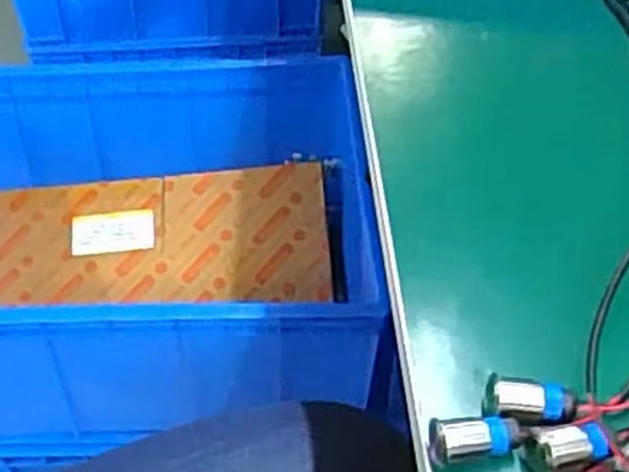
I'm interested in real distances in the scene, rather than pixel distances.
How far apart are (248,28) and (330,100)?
44.5 centimetres

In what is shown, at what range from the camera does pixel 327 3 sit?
140.2cm

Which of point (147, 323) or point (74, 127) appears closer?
point (147, 323)

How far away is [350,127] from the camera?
42.40 inches

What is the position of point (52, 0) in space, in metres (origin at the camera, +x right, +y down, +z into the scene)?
(-0.432, -0.390, 1.421)

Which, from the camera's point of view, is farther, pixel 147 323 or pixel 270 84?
pixel 270 84

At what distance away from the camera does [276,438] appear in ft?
1.850

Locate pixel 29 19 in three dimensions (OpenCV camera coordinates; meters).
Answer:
(-0.472, -0.360, 1.424)

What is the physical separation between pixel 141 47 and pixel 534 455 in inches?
48.53

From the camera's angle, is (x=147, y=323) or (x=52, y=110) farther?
(x=52, y=110)

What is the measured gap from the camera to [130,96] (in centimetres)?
108.0

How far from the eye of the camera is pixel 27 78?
1043mm

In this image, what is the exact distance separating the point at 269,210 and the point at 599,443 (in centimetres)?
69.6

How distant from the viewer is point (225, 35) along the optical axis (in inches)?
57.63

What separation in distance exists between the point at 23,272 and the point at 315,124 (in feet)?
1.300

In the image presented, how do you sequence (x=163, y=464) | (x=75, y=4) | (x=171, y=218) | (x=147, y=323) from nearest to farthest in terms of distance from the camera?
(x=163, y=464) < (x=147, y=323) < (x=171, y=218) < (x=75, y=4)

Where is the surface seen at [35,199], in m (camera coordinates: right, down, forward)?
(-0.344, -0.046, 1.057)

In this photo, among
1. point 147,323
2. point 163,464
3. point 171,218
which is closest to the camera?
point 163,464

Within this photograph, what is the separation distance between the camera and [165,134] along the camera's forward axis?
3.645 feet

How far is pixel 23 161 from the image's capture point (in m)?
1.114

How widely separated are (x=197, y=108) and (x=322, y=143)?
16.1 centimetres

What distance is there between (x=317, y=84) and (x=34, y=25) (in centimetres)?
63.7

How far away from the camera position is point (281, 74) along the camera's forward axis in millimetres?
1059
